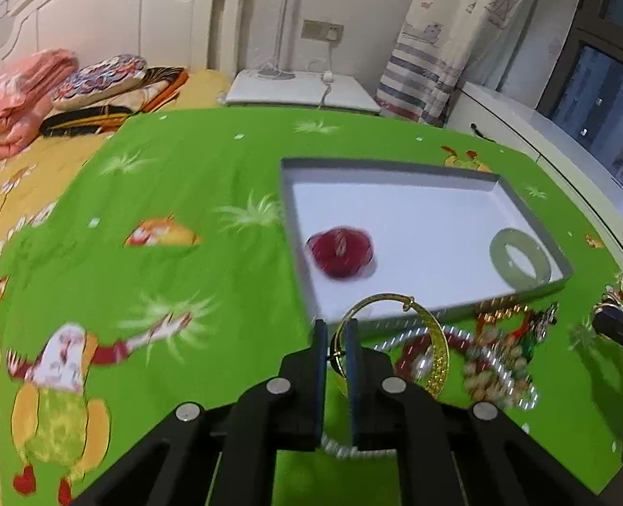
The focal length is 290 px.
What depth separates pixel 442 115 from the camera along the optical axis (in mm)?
839

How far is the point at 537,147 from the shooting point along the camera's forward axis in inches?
19.35

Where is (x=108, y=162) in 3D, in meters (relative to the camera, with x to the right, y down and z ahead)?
(-0.254, -0.111, 0.289)

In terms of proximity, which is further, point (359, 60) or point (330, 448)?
point (359, 60)

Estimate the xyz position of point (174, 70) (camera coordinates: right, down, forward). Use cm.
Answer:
(-54.0, -69.1, 87.9)

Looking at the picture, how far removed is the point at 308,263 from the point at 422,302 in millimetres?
94

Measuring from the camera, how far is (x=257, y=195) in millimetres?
276

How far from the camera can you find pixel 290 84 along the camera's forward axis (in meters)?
0.973

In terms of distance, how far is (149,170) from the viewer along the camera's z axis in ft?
0.932

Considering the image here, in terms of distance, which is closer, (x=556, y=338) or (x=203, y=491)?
(x=203, y=491)

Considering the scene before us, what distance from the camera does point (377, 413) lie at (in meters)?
0.067

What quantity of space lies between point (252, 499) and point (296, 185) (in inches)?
10.61

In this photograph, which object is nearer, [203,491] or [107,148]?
[203,491]

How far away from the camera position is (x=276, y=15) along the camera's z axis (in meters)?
0.917

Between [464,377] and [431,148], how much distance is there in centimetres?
35.5

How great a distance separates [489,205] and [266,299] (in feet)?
0.977

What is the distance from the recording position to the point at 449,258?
0.816 ft
